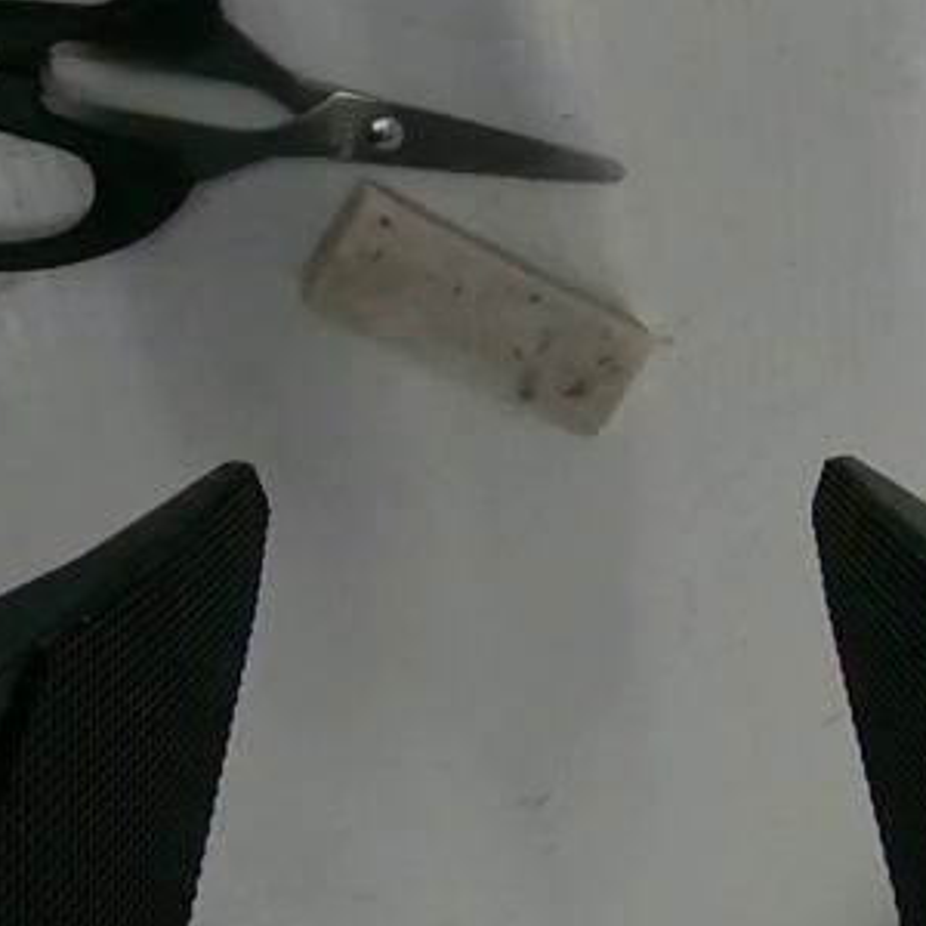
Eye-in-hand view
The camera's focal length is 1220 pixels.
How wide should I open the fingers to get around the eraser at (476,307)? 2.1 cm or so.
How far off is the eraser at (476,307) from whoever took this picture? Roughly 18.7 cm from the viewpoint.
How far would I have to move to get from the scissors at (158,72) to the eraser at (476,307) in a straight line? Somewhere around 5.7 cm.
